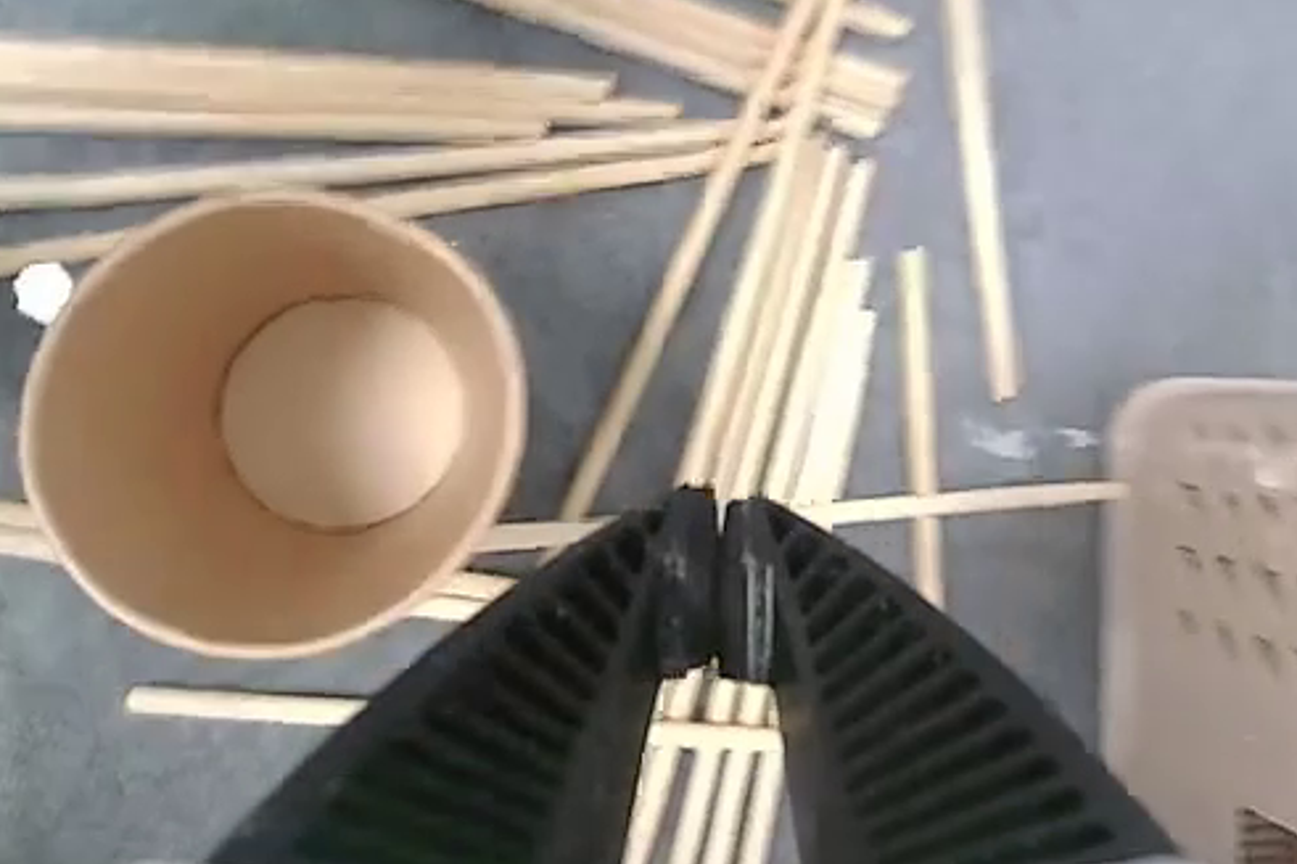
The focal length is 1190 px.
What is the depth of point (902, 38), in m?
0.311
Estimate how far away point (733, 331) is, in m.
0.296
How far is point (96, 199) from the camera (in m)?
0.260
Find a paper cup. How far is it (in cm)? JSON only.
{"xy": [276, 397], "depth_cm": 26.9}
